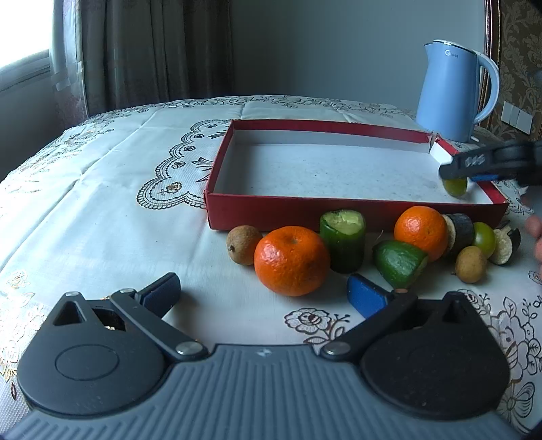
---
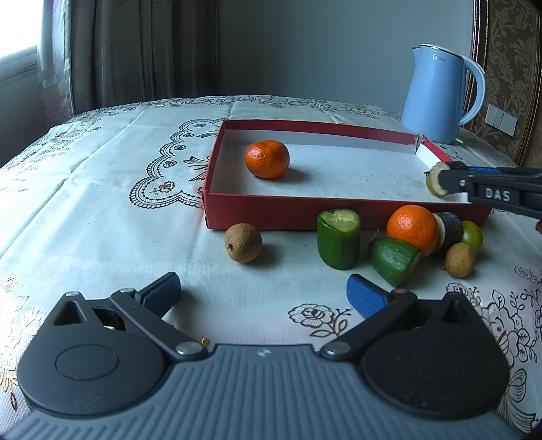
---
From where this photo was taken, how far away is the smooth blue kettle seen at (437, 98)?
around 16.5 inches
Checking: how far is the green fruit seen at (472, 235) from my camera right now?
around 6.4 inches
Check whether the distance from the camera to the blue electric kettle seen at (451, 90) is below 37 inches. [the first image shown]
yes
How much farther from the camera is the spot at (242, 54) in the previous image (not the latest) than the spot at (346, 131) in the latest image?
31.0 inches
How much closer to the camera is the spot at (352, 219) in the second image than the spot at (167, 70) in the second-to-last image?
25.4 inches
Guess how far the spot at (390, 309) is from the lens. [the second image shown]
around 3.1 inches
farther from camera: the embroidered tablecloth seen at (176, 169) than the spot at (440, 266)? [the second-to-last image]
yes
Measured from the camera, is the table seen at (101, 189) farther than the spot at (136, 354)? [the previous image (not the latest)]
yes
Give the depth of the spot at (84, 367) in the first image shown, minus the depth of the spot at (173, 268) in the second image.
-4.6 inches
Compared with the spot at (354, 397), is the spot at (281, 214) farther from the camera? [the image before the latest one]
yes
